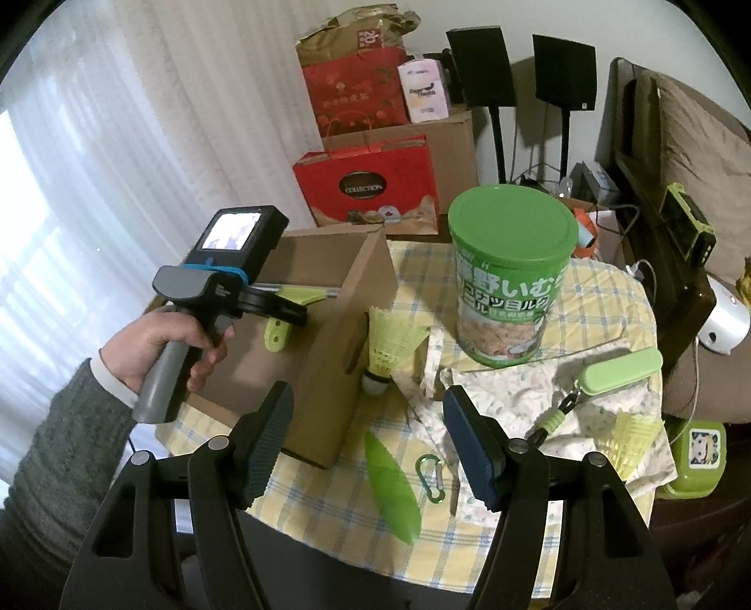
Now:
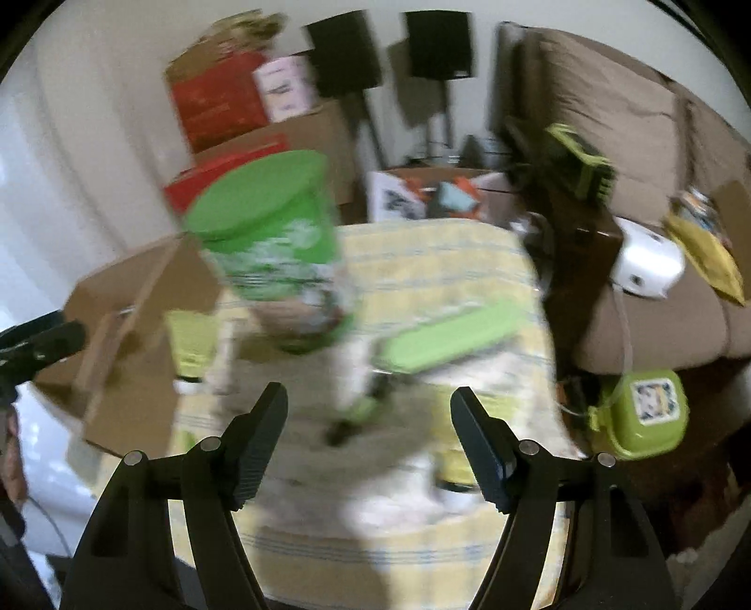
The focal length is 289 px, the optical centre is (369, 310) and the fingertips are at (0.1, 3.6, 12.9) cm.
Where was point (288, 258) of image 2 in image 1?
[545, 293]
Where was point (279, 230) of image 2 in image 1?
[556, 273]
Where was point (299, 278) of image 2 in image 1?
[544, 310]
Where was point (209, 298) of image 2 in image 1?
[392, 297]
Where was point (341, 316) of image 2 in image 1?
[537, 341]
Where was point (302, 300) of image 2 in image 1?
[534, 326]
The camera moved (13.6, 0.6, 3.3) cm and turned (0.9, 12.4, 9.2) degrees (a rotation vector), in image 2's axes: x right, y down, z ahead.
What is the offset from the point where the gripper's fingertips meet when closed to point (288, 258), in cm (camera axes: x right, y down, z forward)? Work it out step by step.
Same point in image 1: (545, 293)
Lens distortion: too large to triangulate
Depth ≈ 17.4 cm
Right of the camera ≈ -5.0 cm
Down from the camera ≈ -3.3 cm
From the fingertips = (right, down, depth) - fingertips = (-5.0, -3.3, 17.4) - (0.1, 3.6, 12.9) = (-5.1, -6.9, 4.5) cm
Between the fingers? no
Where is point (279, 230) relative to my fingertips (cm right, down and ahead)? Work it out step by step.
Same point in image 1: (556, 273)
Lens distortion: too large to triangulate
Depth ≈ 15.7 cm
Right of the camera ≈ -5.2 cm
Down from the camera ≈ -4.6 cm
From the fingertips = (right, down, depth) - fingertips = (-5.2, -4.6, 15.7) - (0.1, 3.6, 12.9) = (-5.3, -8.2, 2.8) cm
Between the fingers? no
